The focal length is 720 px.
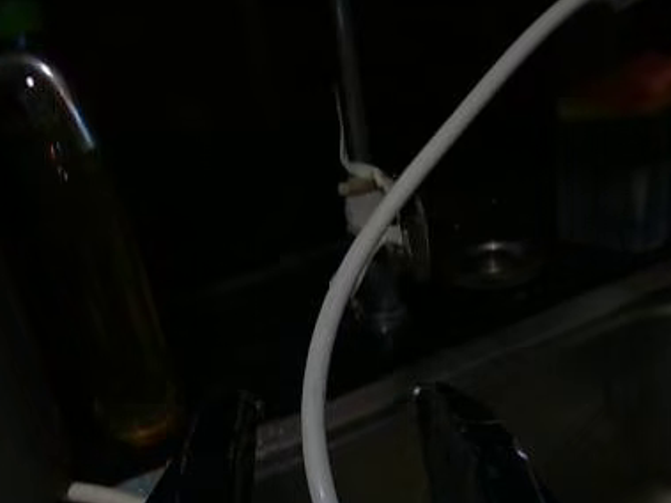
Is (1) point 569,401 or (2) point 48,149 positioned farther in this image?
(1) point 569,401

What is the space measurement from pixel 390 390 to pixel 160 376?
0.502 feet

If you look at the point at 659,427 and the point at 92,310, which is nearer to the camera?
the point at 92,310

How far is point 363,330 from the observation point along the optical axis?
537 millimetres

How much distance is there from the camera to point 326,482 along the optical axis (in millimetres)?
302

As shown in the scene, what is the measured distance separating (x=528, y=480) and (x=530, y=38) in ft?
1.216

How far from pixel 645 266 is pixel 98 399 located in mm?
422

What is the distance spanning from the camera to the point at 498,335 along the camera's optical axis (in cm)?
52.4

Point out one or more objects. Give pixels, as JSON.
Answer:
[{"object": "white hose", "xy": [316, 424]}]

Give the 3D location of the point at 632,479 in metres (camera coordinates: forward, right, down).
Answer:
(0.565, 0.232, 0.178)

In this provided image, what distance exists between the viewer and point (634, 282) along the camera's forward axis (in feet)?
1.858

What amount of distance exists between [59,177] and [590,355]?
383 millimetres

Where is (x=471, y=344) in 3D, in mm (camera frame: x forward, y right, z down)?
(517, 96, 66)

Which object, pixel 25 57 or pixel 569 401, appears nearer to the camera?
pixel 25 57

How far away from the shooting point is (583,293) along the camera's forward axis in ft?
1.840

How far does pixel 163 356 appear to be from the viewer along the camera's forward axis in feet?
1.454

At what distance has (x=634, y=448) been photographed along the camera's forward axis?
0.558 m

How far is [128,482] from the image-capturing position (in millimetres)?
419
